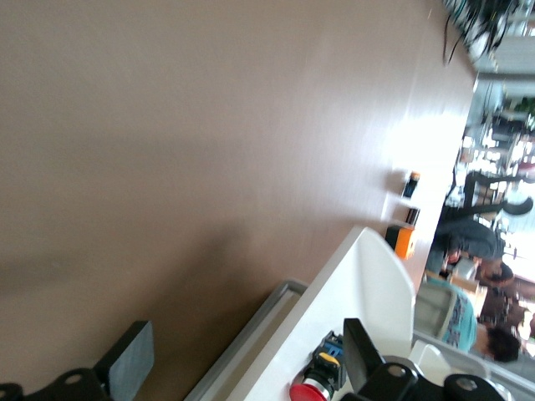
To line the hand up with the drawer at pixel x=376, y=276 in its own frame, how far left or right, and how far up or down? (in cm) right 12.6 and down 3.3
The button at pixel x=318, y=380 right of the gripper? yes
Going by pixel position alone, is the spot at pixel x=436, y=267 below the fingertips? no
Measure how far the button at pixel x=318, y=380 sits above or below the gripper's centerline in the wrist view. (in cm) down 9.6
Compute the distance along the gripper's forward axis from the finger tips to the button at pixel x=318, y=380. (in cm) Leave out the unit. 9.9
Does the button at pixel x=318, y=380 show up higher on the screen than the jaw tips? no
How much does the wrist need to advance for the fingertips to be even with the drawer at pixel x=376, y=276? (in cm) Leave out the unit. 18.6
